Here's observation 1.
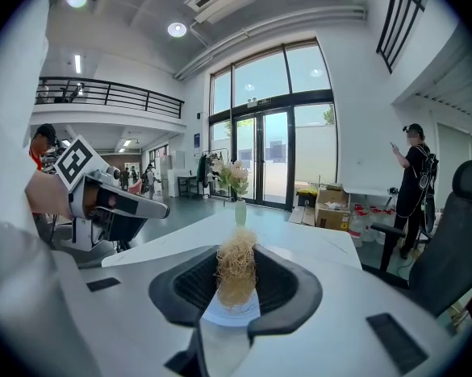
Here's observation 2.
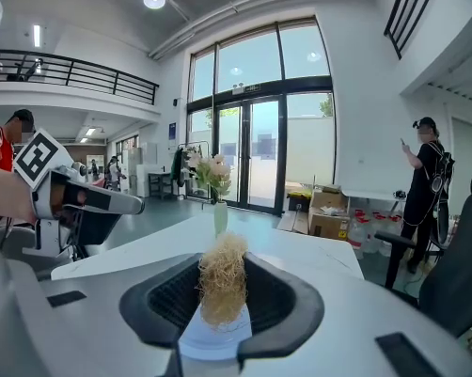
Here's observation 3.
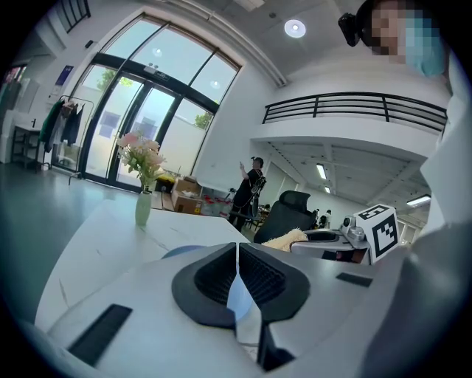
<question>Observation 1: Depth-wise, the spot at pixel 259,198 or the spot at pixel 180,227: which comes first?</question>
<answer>spot at pixel 180,227</answer>
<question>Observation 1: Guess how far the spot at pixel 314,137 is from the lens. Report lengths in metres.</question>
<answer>2.16</answer>
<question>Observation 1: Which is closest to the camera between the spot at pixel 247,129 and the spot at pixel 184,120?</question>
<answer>spot at pixel 247,129</answer>
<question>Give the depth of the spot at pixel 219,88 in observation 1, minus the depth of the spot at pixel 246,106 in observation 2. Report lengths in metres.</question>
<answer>0.46</answer>
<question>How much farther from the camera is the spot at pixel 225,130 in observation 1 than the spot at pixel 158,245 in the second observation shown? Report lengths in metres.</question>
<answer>2.88</answer>
